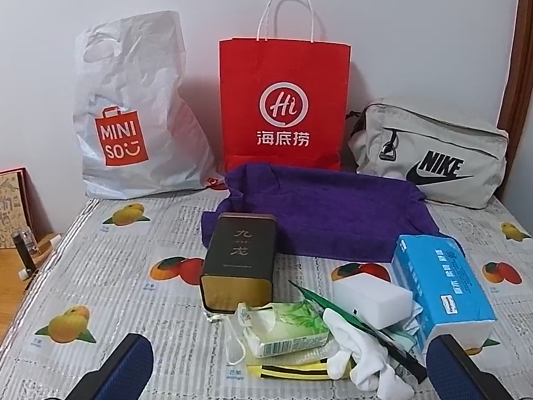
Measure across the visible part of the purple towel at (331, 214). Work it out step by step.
Physical size ~ 34.5 cm
Opposite edges: (220, 203), (436, 225)
Size in pixels = sqrt((436 - 220)**2 + (225 - 203)**2) = 217 px
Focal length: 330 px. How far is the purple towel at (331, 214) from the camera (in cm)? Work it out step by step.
Depth = focal length * physical size / size in pixels = 330 * 34.5 / 217 = 52.5 cm
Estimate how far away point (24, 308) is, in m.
0.332
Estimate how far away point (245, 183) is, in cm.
58.6
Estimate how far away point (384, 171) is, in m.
0.615
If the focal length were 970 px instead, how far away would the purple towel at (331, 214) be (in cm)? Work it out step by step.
Depth = focal length * physical size / size in pixels = 970 * 34.5 / 217 = 154.2 cm
